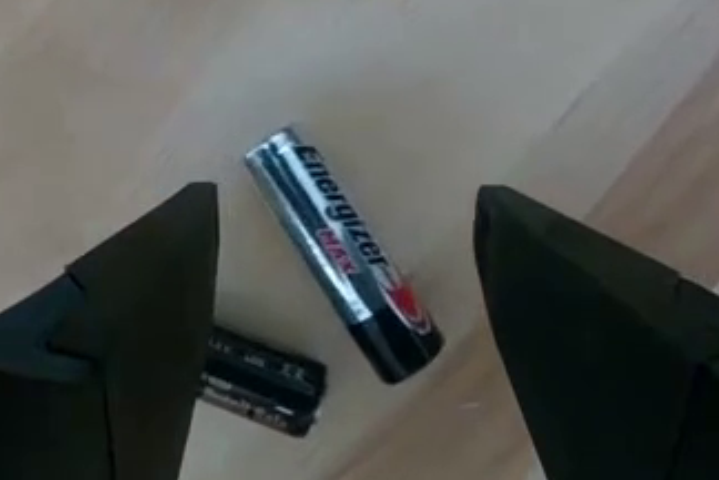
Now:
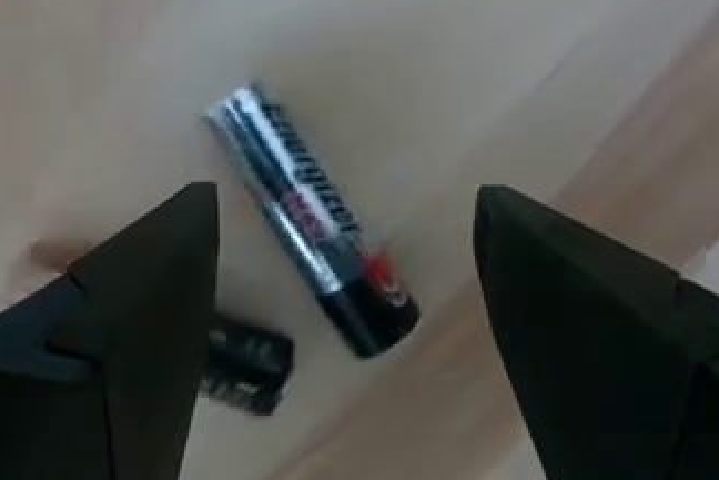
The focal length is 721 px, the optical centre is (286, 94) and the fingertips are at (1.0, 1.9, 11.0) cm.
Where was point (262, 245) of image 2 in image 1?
[297, 277]
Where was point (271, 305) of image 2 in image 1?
[305, 332]
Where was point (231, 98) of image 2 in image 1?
[268, 142]
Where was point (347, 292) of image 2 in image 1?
[375, 320]
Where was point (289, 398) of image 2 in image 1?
[322, 421]
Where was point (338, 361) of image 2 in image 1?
[367, 385]
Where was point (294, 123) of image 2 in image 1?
[325, 163]
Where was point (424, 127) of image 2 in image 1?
[446, 167]
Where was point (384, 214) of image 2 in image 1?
[410, 248]
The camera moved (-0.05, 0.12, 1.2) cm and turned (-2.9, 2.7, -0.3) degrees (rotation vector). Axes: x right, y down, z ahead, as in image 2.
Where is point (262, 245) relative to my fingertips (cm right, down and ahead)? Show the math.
Match in image 1: (297, 277)
Lens distortion: small
Without the rotation = (297, 277) rotated by (2.9, -2.7, 0.3) degrees = (262, 239)
Parallax in y = 239 − 245 = -6 px, too small to triangulate
Depth by eye ≈ 13.1 cm
Right of the camera = (x − centre x) × depth ÷ focal length = (262 − 286) × 13.1 ÷ 721 = -0.4 cm
Down from the camera = (y − centre y) × depth ÷ focal length = (245 − 94) × 13.1 ÷ 721 = 2.7 cm
Offset = (right, down, depth) − fingertips = (-0.4, 2.7, 13.1) − (1.0, 1.9, 11.0) = (-1.4, 0.8, 2.1) cm
Between the fingers? no
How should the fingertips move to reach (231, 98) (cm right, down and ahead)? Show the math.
Match in image 1: (268, 142)
Lens distortion: small
Without the rotation = (268, 142) rotated by (2.9, -2.7, 0.3) degrees = (234, 105)
Parallax in y = 105 − 98 = 7 px, too small to triangulate
Depth by eye ≈ 12.1 cm
Right of the camera = (x − centre x) × depth ÷ focal length = (231 − 286) × 12.1 ÷ 721 = -0.9 cm
Down from the camera = (y − centre y) × depth ÷ focal length = (98 − 94) × 12.1 ÷ 721 = 0.1 cm
Offset = (right, down, depth) − fingertips = (-0.9, 0.1, 12.1) − (1.0, 1.9, 11.0) = (-1.9, -1.8, 1.1) cm
Between the fingers? no
